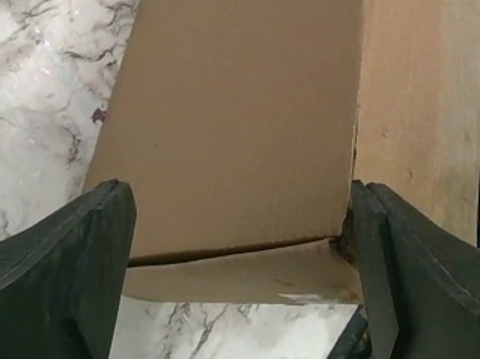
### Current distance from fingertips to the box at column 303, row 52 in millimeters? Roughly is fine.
roughly 61 millimetres

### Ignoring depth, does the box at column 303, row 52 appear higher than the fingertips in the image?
yes

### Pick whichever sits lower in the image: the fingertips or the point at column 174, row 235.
the point at column 174, row 235

